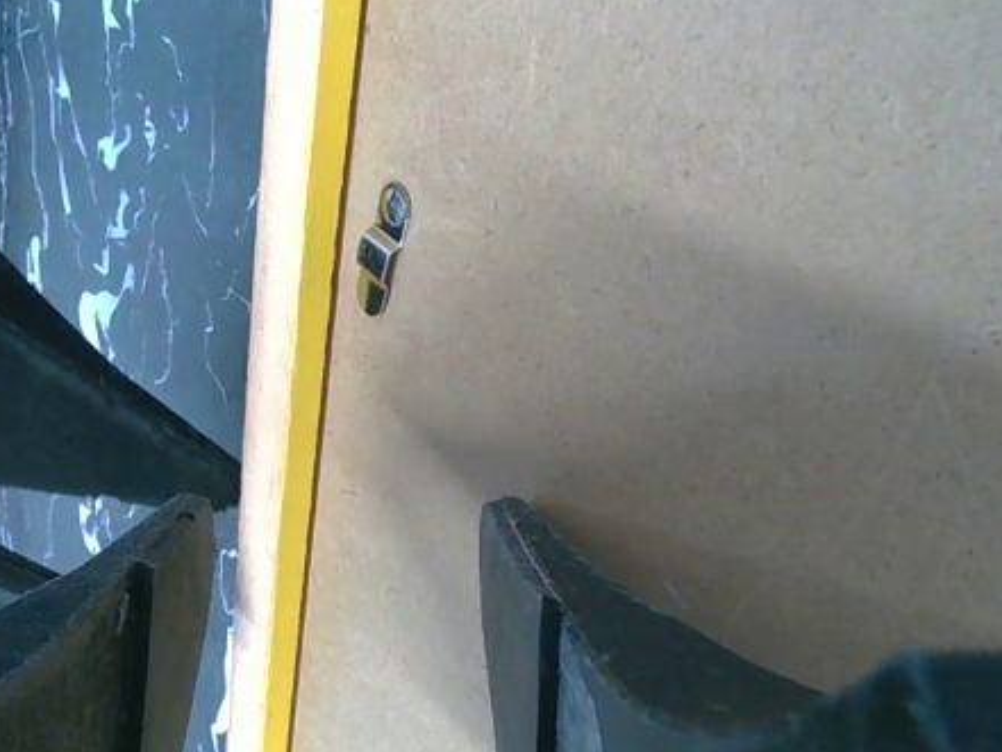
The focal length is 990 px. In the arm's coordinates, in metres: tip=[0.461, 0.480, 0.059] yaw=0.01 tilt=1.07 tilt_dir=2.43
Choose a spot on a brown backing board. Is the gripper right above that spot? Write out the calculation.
Brown backing board: pixel (862, 128)
Going straight down, the gripper lands at: (453, 487)
Gap right in the picture ~ 0.063 m
Gap up in the picture ~ 0.055 m
Picture right, in the arm's axes = (cos(yaw), sin(yaw)) = (cos(0.01), sin(0.01)) = (1.000, 0.010)
Picture up, in the arm's axes = (-sin(yaw), cos(yaw)) = (-0.010, 1.000)
Move = gap right * picture right + gap up * picture up = 0.063 * (1.000, 0.010) + 0.055 * (-0.010, 1.000) = (0.062, 0.056) m
New position = tip + move = (0.461, 0.480) + (0.062, 0.056) = (0.523, 0.536) m
Length of the move = sqrt(0.062**2 + 0.056**2) = 0.084 m
Lined up (within 0.02 m)? 0.084 >= 0.02, so no
